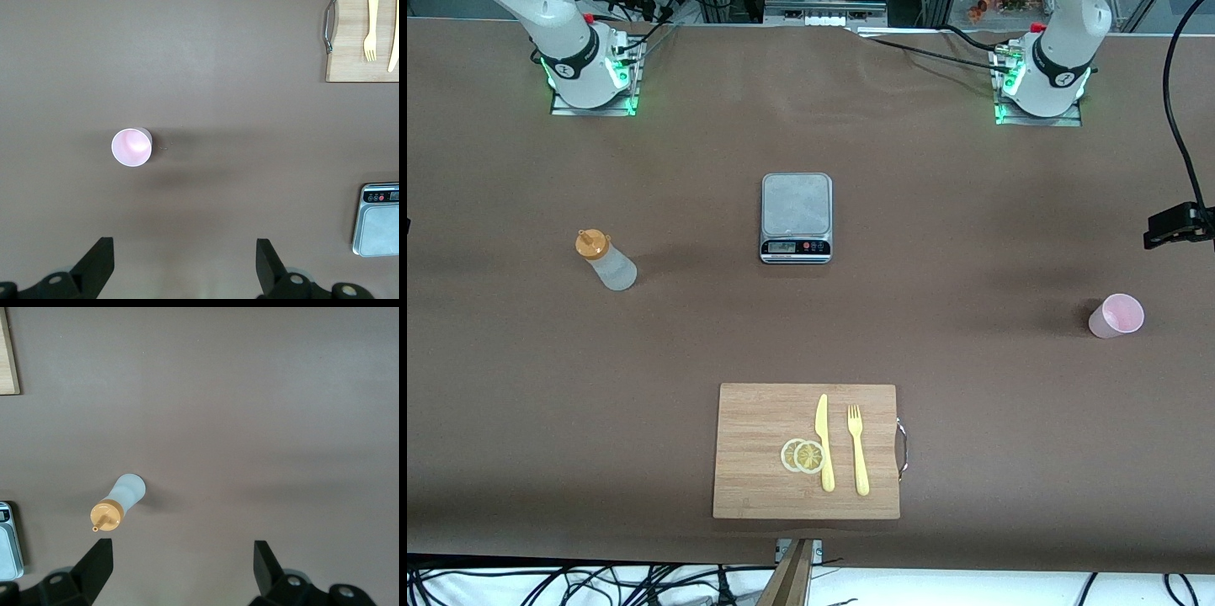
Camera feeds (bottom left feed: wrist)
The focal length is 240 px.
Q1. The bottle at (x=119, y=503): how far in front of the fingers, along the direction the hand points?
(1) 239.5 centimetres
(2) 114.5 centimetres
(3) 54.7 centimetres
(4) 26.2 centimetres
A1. (4)

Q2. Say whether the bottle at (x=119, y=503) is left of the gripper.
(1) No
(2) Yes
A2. (2)

